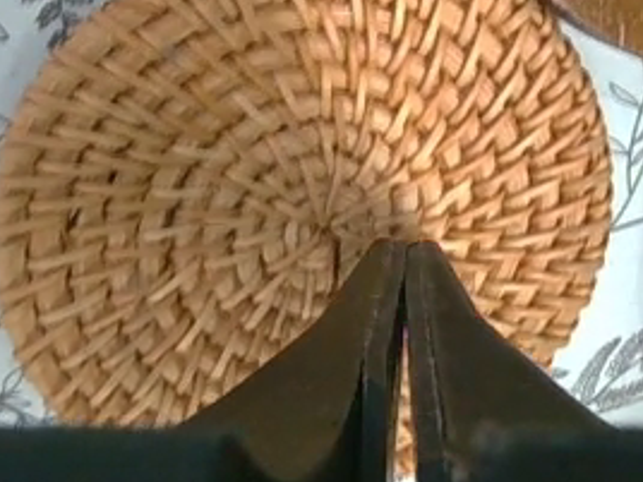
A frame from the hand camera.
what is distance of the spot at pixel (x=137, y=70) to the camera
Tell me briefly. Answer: About 13.4 centimetres.
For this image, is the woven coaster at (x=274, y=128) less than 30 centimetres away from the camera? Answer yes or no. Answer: yes
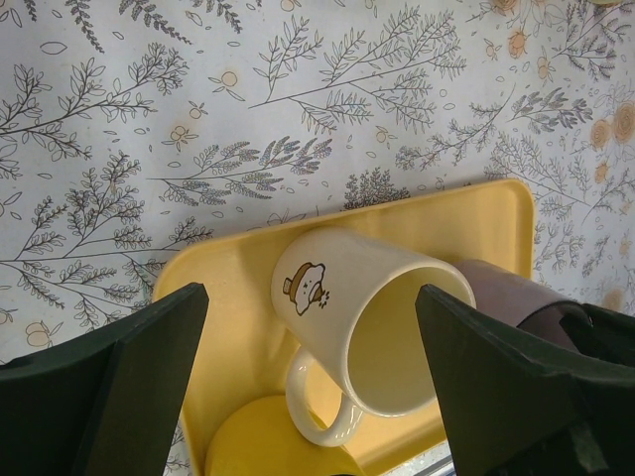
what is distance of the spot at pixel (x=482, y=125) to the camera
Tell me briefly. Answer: About 30.3 centimetres.
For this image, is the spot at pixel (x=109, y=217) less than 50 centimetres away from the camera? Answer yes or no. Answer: yes
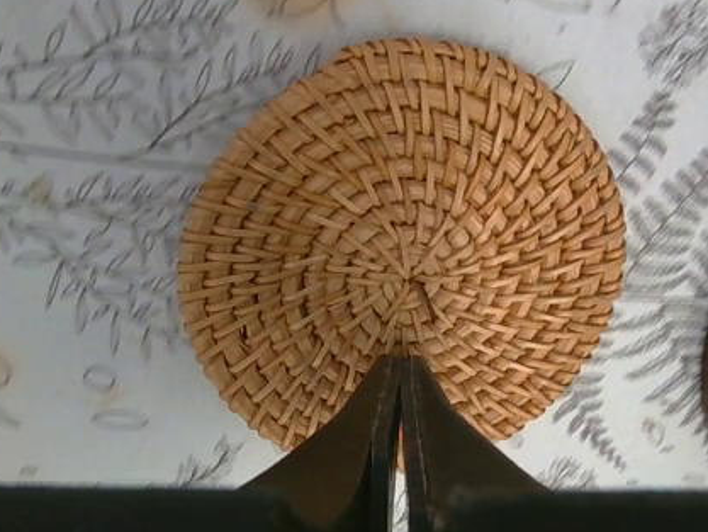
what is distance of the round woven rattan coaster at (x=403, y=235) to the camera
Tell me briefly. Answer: About 14.1 centimetres.
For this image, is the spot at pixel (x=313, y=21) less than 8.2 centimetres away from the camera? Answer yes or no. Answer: no
